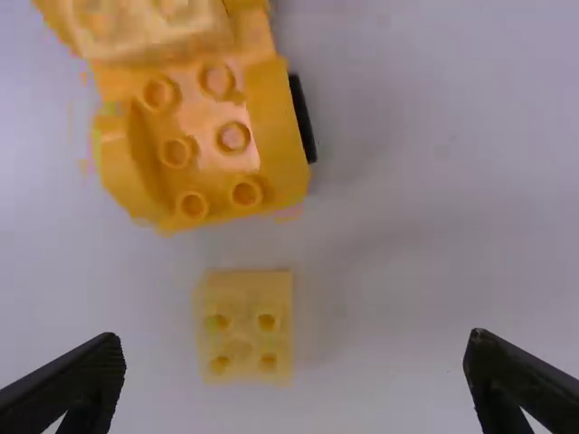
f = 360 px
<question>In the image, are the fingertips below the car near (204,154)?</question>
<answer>yep</answer>
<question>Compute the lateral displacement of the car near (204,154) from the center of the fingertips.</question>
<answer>left: 2.5 centimetres</answer>
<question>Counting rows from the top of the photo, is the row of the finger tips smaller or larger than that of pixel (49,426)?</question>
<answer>smaller</answer>
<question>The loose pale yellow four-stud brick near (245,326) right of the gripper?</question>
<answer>nope</answer>
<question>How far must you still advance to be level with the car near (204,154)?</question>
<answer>2.8 centimetres</answer>
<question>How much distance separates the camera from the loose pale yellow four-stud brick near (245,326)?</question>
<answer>12.1 centimetres</answer>
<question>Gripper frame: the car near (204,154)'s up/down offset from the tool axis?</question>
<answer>up: 4.6 centimetres</answer>
